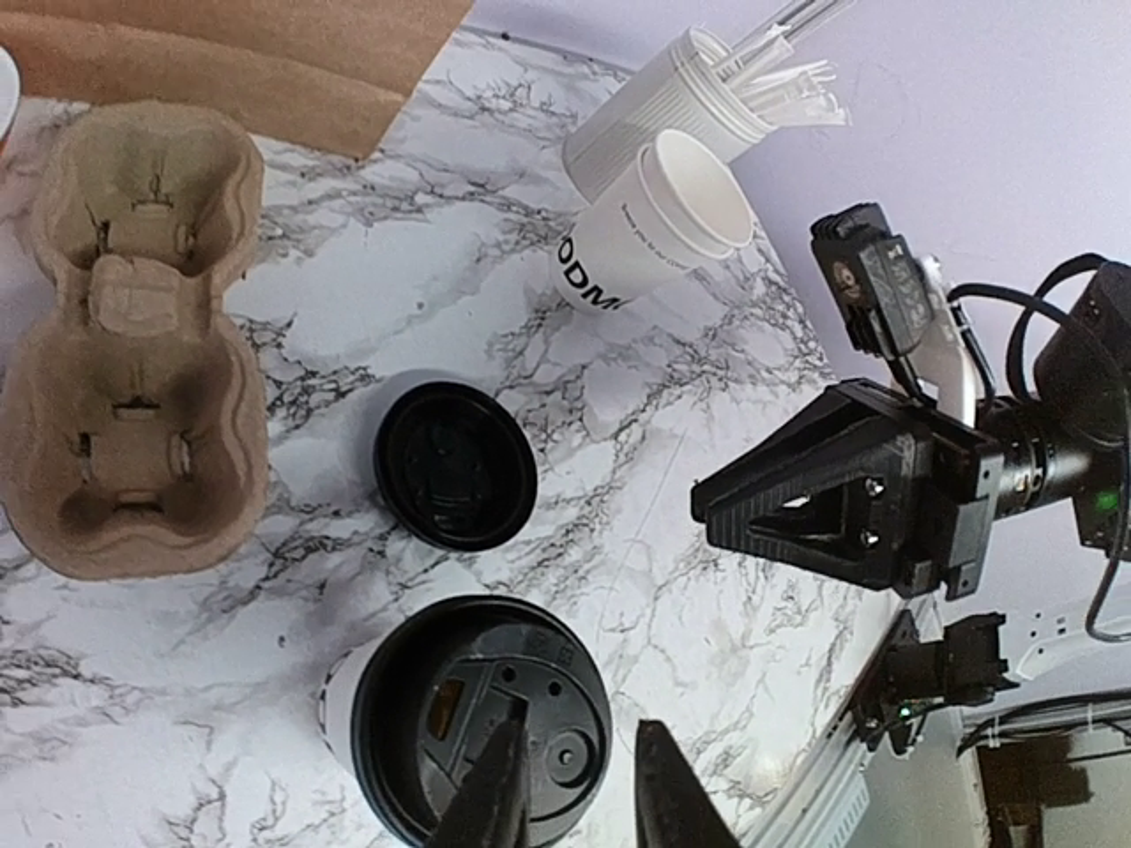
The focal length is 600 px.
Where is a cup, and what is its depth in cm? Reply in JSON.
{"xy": [674, 216], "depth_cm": 32.2}
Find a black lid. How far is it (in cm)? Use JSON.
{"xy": [453, 460], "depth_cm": 31.3}
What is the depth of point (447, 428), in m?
0.317
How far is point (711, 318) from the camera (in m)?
0.532
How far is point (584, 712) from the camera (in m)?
0.175
